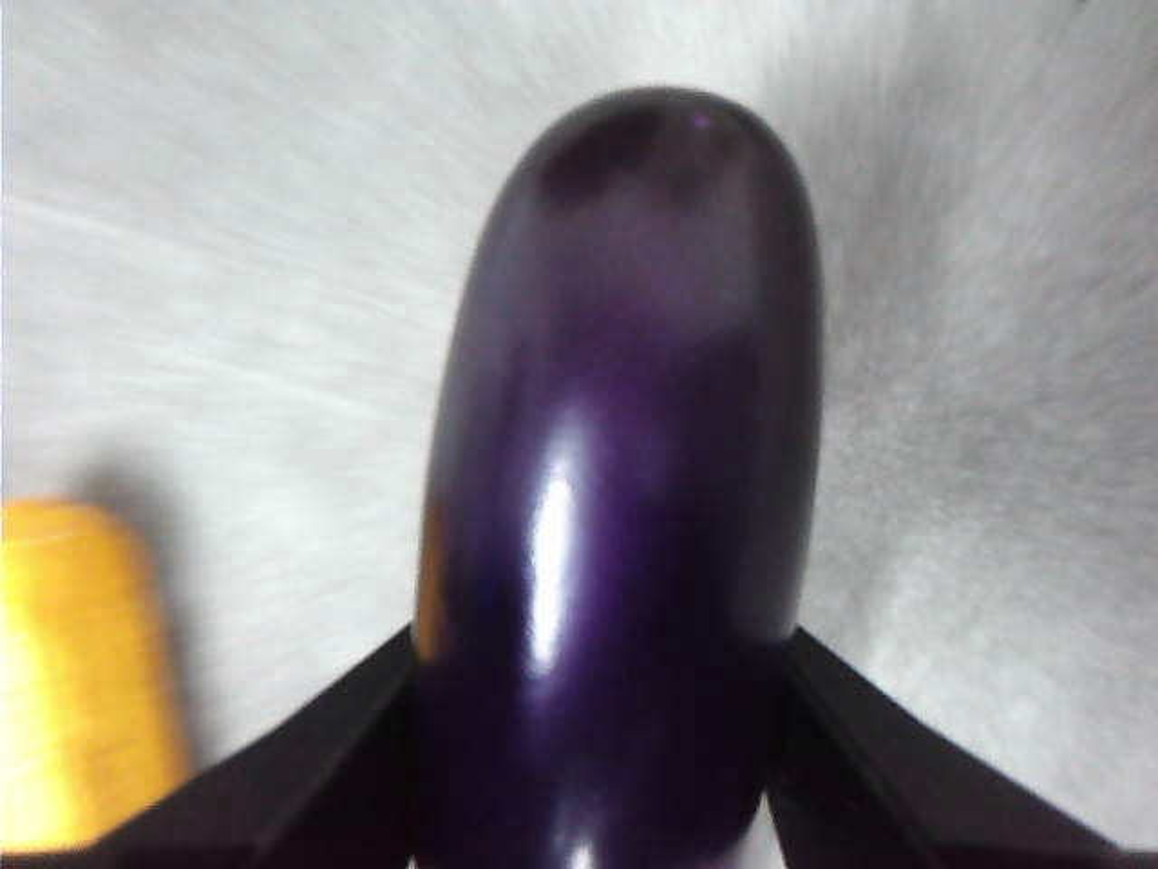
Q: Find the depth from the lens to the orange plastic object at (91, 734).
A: 6.9 inches
